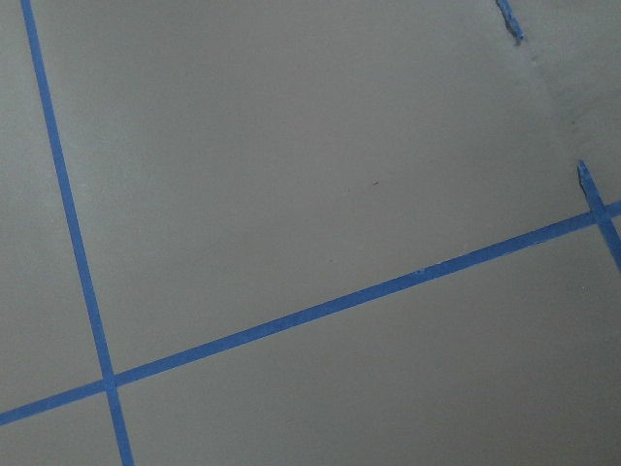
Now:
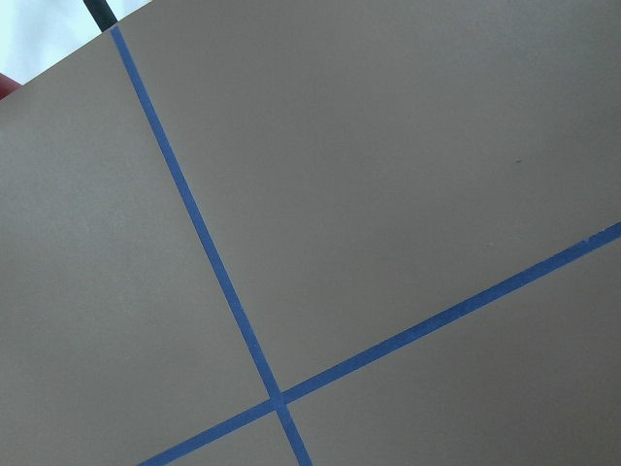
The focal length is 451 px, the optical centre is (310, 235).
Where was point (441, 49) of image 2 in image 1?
[325, 61]
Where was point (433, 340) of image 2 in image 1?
[263, 345]
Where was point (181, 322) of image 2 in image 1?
[34, 292]
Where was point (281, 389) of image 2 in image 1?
[115, 371]
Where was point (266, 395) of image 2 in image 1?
[99, 375]
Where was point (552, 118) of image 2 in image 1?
[414, 146]
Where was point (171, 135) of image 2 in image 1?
[56, 104]
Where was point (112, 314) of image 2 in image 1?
out of view
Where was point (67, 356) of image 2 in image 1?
out of view
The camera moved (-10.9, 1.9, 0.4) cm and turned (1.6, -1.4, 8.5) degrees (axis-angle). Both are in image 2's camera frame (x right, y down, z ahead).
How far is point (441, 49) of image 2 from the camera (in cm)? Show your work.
Match in image 1: (325, 61)
Lens distortion: small
Corrected for the turn = (325, 61) rotated by (-1.6, 1.4, -8.5) degrees = (311, 74)
Shift in x = 311 - 441 = -130 px
Pixels from centre = 311 - 310 = 1 px
Depth = (focal length * move right - pixels from centre * move ahead) / shift = (451 * (-10.9) - 1 * 0.4) / (-130) = (-4915.9 - 0.4) / (-130) = -4916.3 / (-130) = 37.8 cm
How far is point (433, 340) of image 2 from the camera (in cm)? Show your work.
Match in image 1: (263, 345)
Lens distortion: small
Corrected for the turn = (263, 345) rotated by (-1.6, 1.4, -8.5) degrees = (292, 363)
Shift in x = 292 - 433 = -141 px
Pixels from centre = 292 - 310 = -18 px
Depth = (focal length * move right - pixels from centre * move ahead) / shift = (451 * (-10.9) - (-18) * 0.4) / (-141) = (-4915.9 - (-7.2)) / (-141) = -4908.7 / (-141) = 34.8 cm
